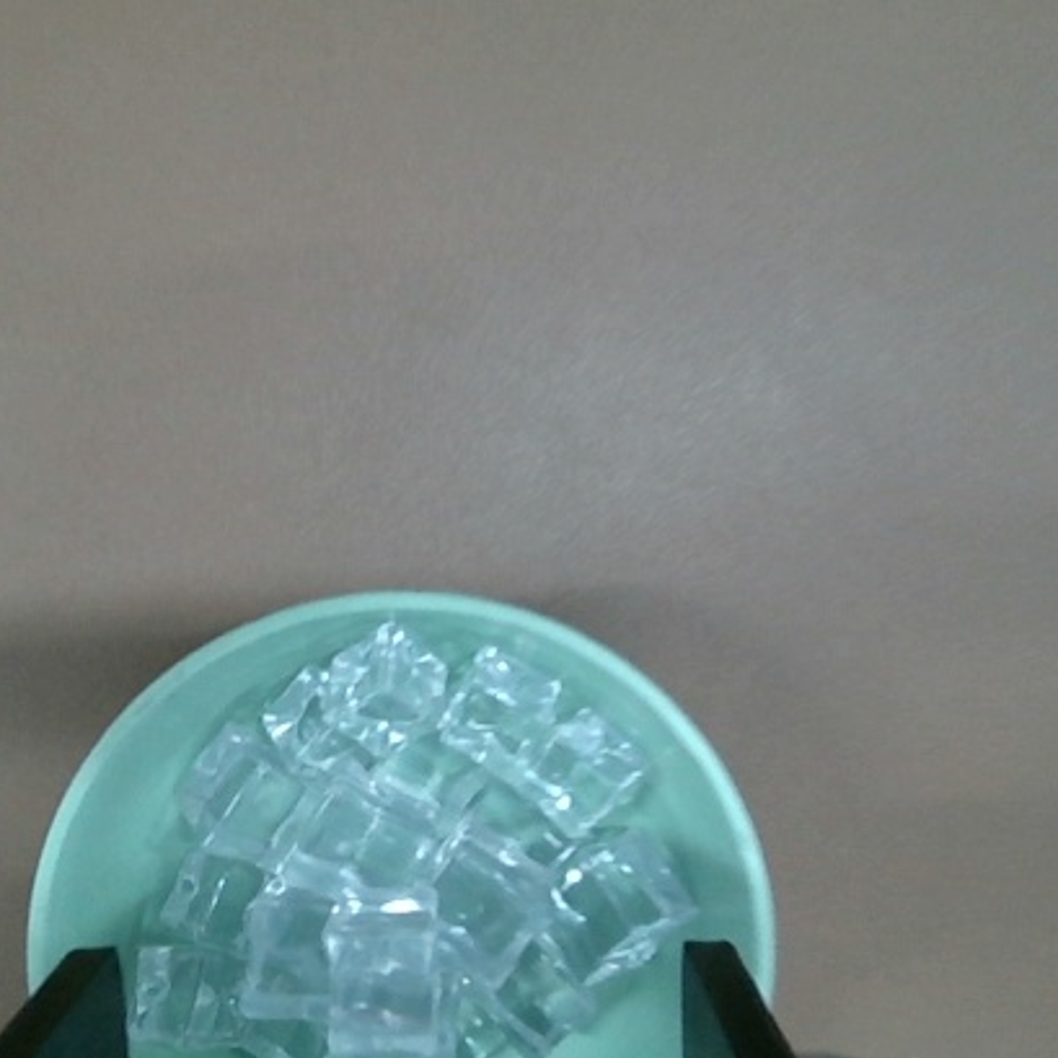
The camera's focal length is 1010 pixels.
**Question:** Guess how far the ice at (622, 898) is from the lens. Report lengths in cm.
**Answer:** 20.3 cm

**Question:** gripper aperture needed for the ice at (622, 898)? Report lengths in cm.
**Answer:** 2.8 cm

